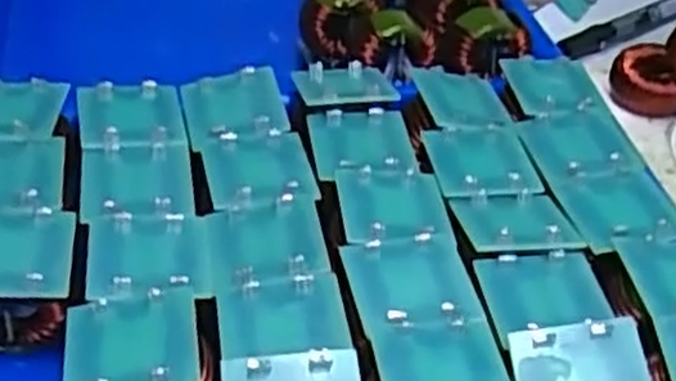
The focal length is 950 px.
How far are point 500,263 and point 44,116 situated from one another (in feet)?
0.73

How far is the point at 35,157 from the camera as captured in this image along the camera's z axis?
40.7 cm

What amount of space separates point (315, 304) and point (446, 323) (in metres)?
0.05

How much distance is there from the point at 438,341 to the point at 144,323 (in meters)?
0.10

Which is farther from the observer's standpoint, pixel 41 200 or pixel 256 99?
pixel 256 99

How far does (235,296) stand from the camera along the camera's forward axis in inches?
13.89

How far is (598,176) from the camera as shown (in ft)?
1.36

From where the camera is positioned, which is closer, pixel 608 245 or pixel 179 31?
pixel 608 245

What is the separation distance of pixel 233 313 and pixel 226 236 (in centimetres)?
4.2

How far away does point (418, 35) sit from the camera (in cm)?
51.1

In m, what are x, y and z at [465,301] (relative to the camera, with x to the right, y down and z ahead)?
(0.047, 0.041, 0.346)

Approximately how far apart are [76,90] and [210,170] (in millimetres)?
80

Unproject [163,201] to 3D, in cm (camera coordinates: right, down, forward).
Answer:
(-7.0, 0.5, 38.7)

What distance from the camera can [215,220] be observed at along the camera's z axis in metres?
0.39

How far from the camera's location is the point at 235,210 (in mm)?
391

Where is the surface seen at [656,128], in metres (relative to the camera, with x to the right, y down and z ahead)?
(0.167, -0.033, 0.492)

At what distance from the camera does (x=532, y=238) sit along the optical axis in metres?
0.38

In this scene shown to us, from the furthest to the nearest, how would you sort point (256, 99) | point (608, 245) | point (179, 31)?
point (179, 31)
point (256, 99)
point (608, 245)

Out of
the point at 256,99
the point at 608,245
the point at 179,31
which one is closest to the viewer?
the point at 608,245

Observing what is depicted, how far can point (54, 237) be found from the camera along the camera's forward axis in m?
0.38

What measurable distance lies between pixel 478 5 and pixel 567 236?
0.696 feet

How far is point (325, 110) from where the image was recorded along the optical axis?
0.44 metres
